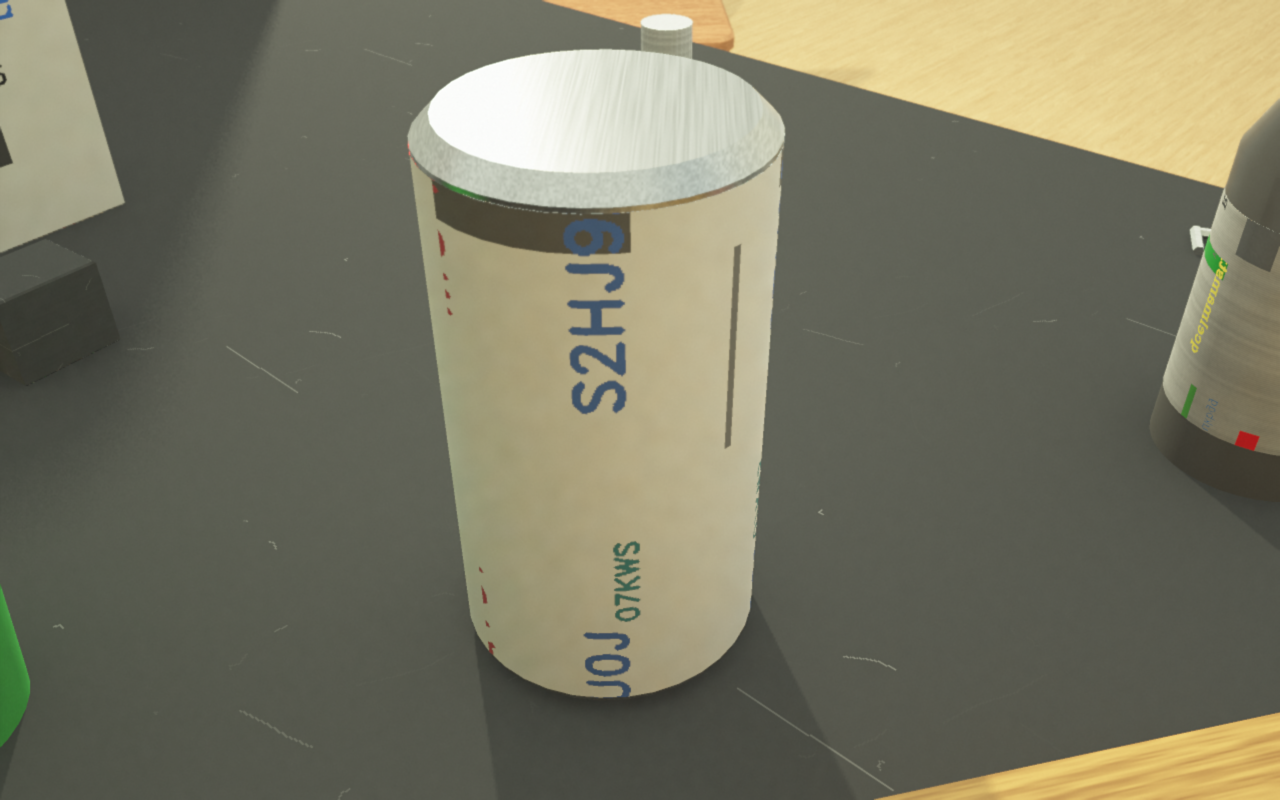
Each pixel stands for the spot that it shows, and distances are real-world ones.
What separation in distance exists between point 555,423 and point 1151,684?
0.484 ft

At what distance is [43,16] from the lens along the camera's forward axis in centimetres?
39.4

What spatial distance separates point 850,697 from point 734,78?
132 millimetres

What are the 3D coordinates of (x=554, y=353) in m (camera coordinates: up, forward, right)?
(0.008, 0.187, -0.014)

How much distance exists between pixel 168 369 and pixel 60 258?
0.05 meters

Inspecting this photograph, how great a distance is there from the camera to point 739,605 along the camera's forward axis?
24.4 centimetres

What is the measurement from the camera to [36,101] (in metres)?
0.40

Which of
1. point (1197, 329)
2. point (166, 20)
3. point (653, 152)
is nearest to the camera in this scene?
point (653, 152)

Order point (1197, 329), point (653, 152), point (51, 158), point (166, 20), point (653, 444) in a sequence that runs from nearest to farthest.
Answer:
point (653, 152)
point (653, 444)
point (1197, 329)
point (51, 158)
point (166, 20)

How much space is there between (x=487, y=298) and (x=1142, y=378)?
0.775 feet

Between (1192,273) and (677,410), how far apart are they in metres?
0.28

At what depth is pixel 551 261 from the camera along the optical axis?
0.18m

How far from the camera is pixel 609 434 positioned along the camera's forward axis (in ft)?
0.64

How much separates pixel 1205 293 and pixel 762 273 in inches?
5.95

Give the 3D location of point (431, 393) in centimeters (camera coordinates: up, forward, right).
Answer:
(0.2, 33.6, -6.3)

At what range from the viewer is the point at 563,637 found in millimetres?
227

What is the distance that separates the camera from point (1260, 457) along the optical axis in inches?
11.33

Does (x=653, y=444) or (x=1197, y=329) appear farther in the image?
(x=1197, y=329)

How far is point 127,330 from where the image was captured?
0.37 meters

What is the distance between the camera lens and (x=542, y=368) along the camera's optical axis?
0.622ft

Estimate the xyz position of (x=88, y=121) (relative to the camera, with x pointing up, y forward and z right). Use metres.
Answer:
(0.104, 0.420, -0.207)

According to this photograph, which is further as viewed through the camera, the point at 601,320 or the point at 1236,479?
the point at 1236,479
